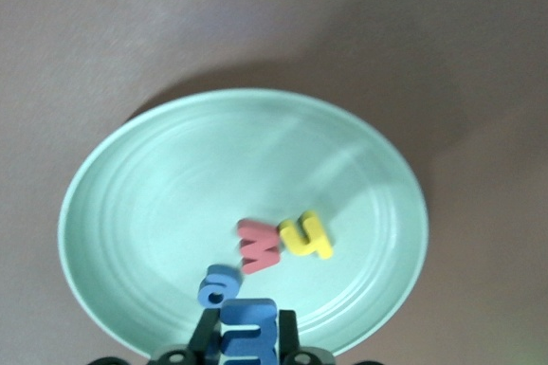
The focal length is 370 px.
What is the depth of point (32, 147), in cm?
18.8
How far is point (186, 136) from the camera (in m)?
0.184
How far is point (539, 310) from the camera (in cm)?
28.5
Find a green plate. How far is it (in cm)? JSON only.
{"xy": [156, 199], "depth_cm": 20.5}
